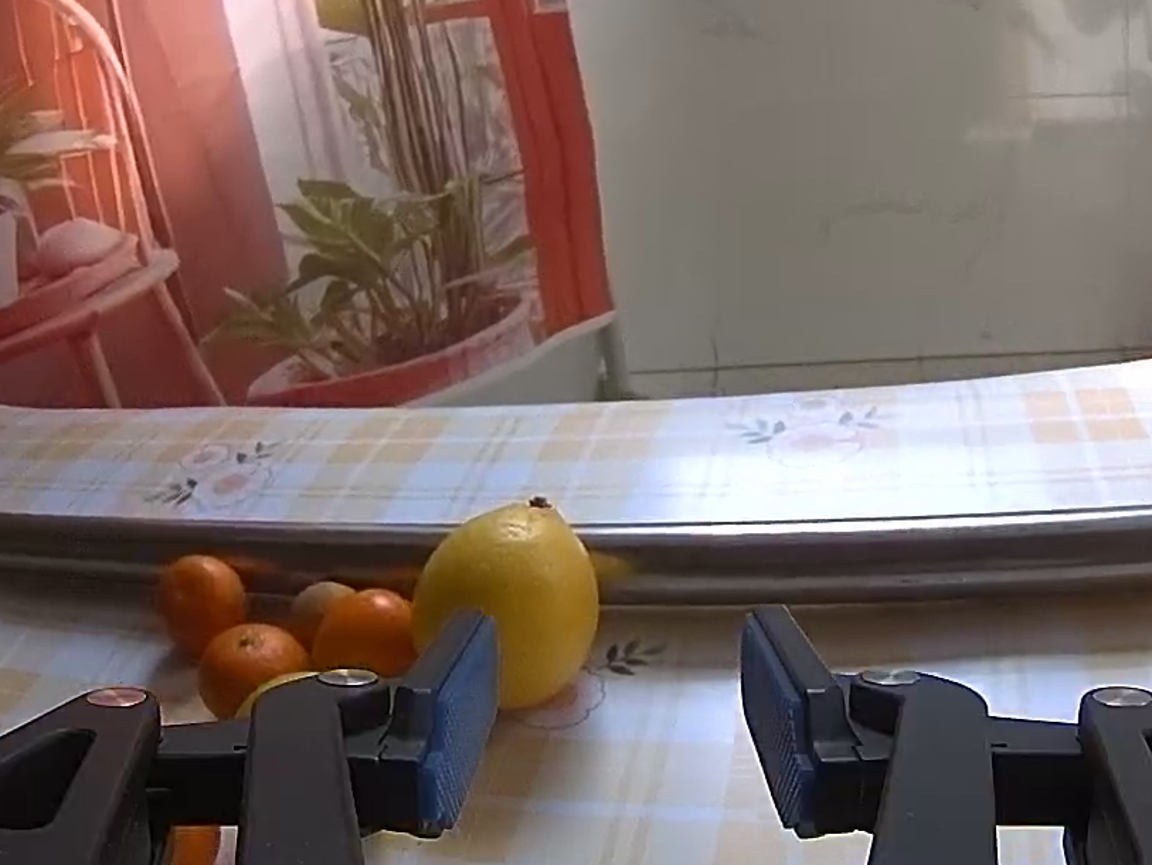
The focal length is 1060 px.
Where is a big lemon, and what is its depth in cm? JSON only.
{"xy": [520, 565], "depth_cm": 30.0}
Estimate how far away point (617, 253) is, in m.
1.455
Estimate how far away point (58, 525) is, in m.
0.405
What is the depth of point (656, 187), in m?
1.408
